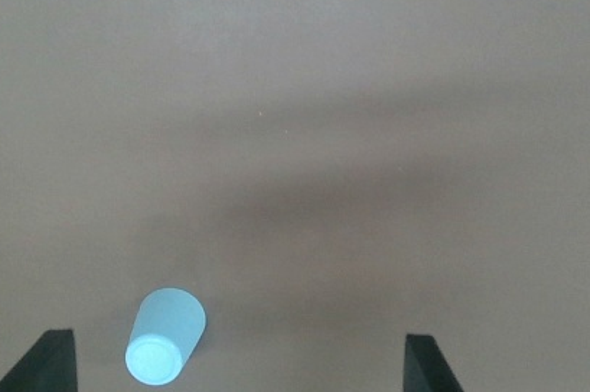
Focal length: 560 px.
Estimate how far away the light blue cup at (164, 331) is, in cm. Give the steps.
Real size ≈ 10.3 cm
Edges: (140, 381), (185, 291)
Size in pixels = sqrt((185 - 140)^2 + (381 - 291)^2) = 101 px
Distance from the camera = focal length * real size / size in pixels = 560 * 10.3 / 101 = 57.1 cm
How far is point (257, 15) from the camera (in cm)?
54.8
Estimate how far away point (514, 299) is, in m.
0.611
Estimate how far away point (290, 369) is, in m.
0.636
